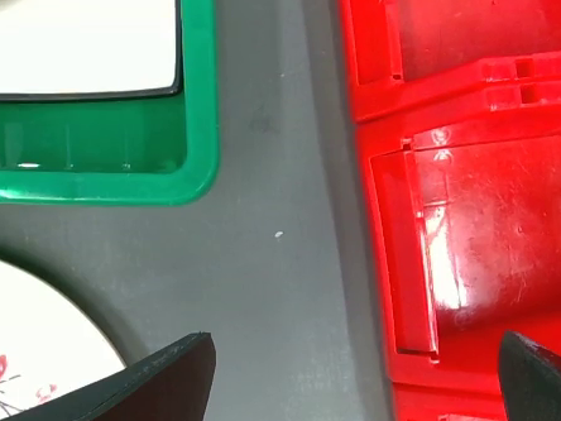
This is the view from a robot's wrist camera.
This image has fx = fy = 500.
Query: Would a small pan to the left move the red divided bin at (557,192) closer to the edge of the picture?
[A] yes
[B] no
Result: [A]
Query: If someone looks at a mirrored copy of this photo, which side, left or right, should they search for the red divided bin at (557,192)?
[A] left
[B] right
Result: [A]
